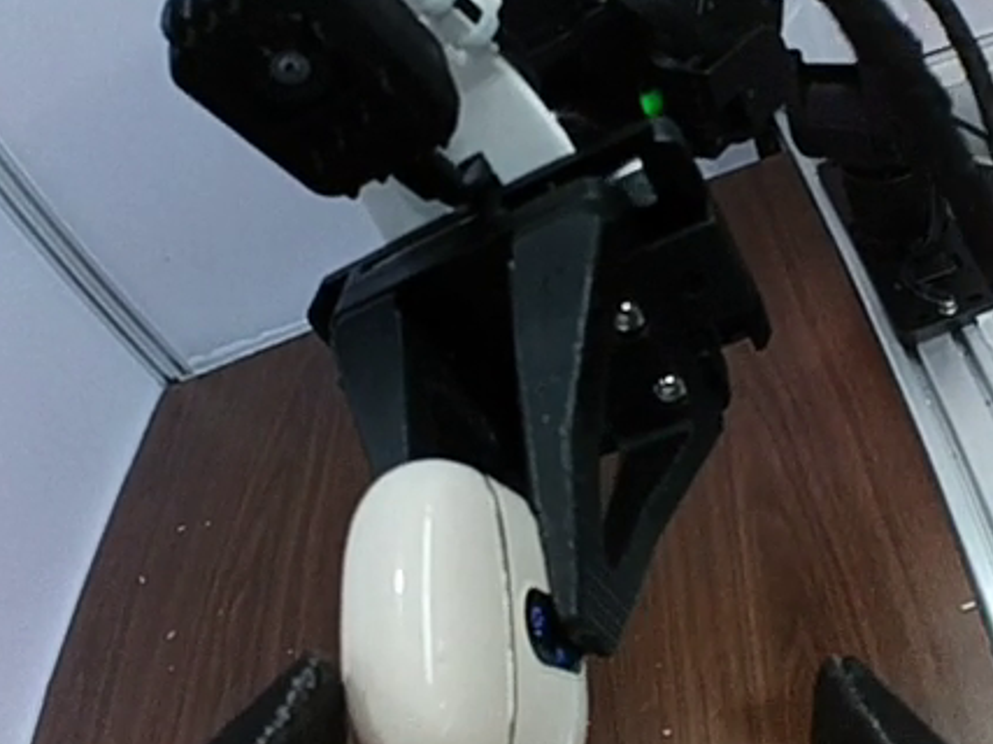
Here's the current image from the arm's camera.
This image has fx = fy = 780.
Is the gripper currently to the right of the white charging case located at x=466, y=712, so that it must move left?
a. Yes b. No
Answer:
a.
